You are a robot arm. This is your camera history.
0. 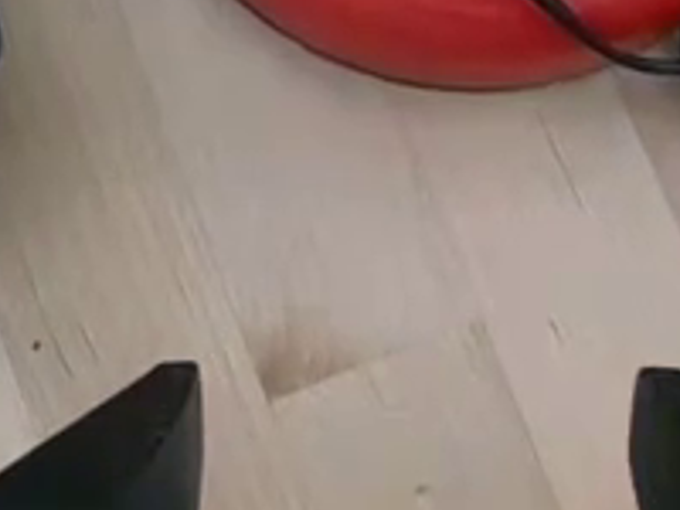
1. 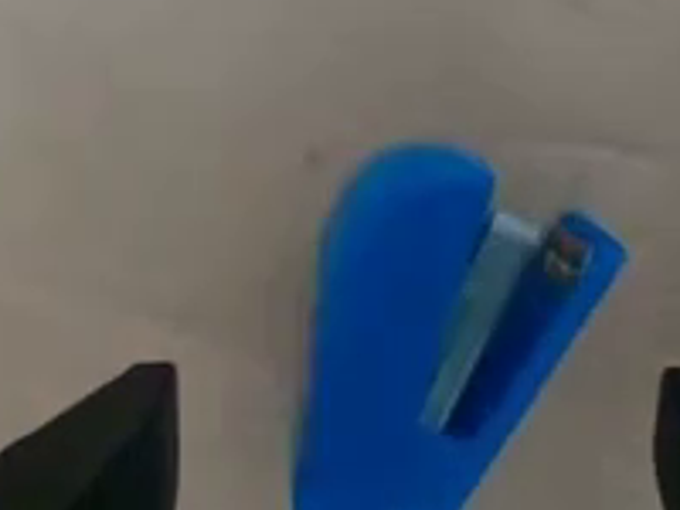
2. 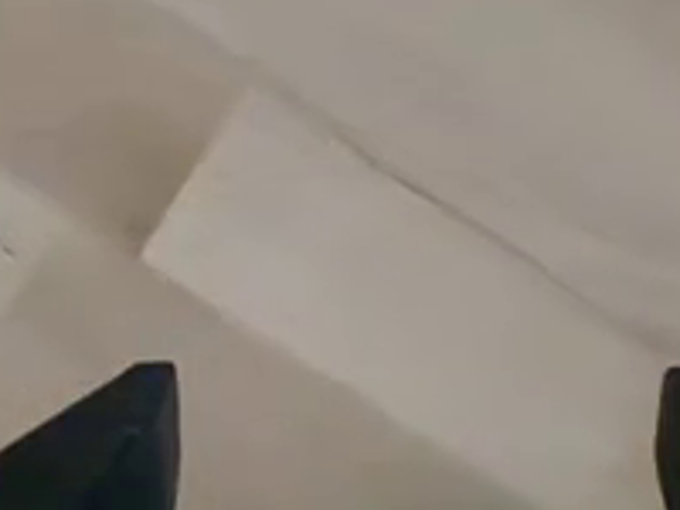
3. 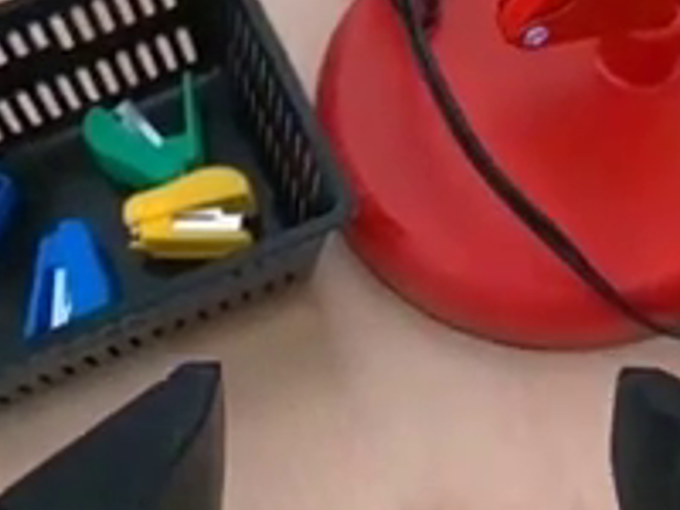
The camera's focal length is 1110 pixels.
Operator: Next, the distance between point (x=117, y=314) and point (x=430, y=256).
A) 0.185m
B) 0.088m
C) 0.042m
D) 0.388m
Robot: B)
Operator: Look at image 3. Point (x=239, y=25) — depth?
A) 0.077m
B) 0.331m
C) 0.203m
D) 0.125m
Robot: B)
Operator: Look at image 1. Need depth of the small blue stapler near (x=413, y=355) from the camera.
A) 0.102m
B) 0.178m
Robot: A)
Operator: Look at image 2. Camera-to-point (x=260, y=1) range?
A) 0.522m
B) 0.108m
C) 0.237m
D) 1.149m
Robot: C)
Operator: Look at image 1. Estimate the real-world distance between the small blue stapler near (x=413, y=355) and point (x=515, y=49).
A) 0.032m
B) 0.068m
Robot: A)
